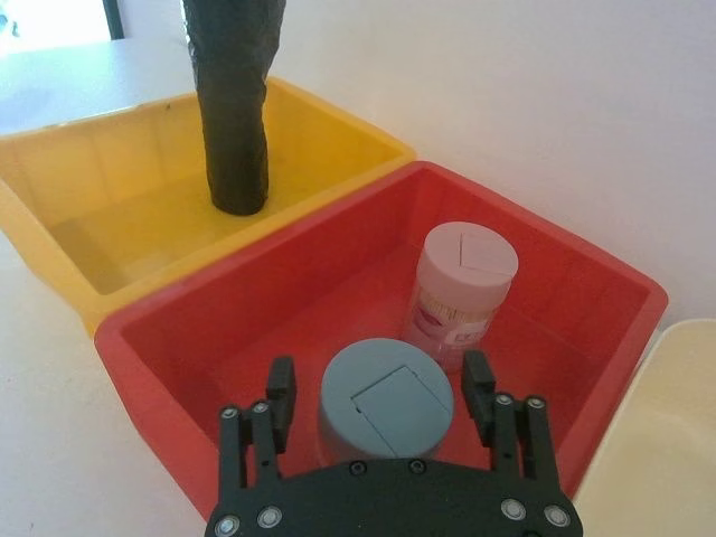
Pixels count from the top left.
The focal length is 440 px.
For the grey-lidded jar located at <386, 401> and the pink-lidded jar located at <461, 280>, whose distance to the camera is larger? The pink-lidded jar is the more distant one.
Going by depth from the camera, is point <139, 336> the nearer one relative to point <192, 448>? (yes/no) no
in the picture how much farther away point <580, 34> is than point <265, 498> That's about 16.0 centimeters.
